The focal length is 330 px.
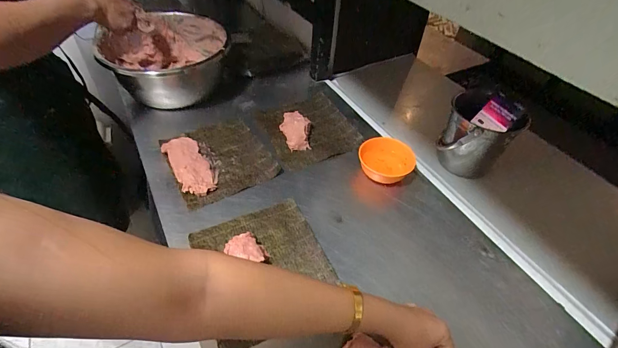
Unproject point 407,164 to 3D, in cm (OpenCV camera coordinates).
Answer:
(19.0, -1.9, 63.7)

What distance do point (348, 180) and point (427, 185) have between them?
151 mm

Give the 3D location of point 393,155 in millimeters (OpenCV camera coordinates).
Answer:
(165, -35, 642)

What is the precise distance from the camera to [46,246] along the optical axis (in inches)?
7.39

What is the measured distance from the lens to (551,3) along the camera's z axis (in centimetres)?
42.7

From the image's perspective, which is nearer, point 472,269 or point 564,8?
point 564,8

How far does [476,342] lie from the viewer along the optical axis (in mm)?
446

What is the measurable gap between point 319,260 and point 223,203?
0.668 feet

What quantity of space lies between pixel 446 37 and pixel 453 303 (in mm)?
793

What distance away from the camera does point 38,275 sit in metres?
0.18

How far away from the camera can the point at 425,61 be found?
103.4 cm

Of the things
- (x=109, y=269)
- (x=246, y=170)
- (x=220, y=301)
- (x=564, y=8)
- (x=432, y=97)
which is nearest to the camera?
(x=109, y=269)

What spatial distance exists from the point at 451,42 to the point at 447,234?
690 mm

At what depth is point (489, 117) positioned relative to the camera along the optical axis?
2.051 feet

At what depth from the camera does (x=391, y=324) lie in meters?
0.36

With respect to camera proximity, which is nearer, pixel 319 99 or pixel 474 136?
pixel 474 136

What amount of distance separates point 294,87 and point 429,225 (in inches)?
20.16

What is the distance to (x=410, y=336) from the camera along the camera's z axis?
371mm

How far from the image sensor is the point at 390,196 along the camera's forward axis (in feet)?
2.03

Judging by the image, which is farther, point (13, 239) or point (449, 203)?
point (449, 203)

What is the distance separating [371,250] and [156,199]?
1.287 ft

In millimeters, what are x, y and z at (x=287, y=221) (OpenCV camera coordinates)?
(-38, 81, 560)

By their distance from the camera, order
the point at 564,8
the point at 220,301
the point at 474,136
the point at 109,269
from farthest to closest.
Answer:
the point at 474,136 > the point at 564,8 > the point at 220,301 > the point at 109,269
